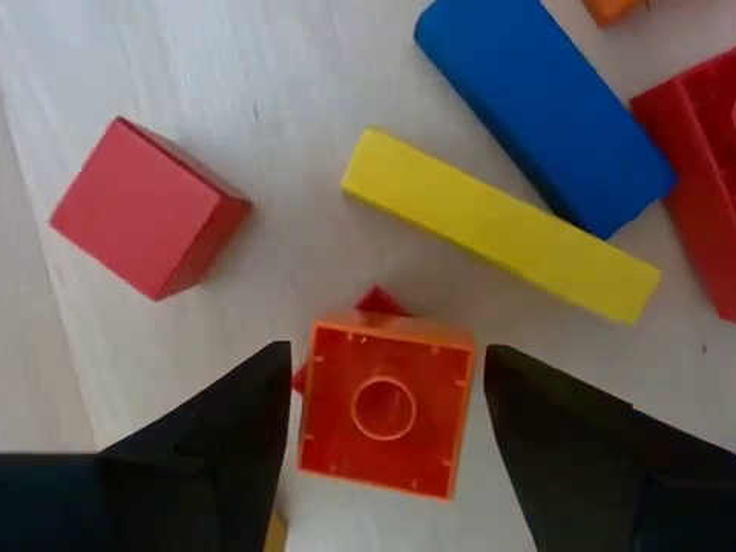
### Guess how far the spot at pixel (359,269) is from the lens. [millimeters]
140

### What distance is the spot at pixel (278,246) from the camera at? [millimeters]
138

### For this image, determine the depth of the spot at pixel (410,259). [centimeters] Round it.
14

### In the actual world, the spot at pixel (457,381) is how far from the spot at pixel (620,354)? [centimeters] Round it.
7

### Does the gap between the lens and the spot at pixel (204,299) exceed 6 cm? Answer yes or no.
yes

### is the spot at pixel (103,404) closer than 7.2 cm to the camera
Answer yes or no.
no

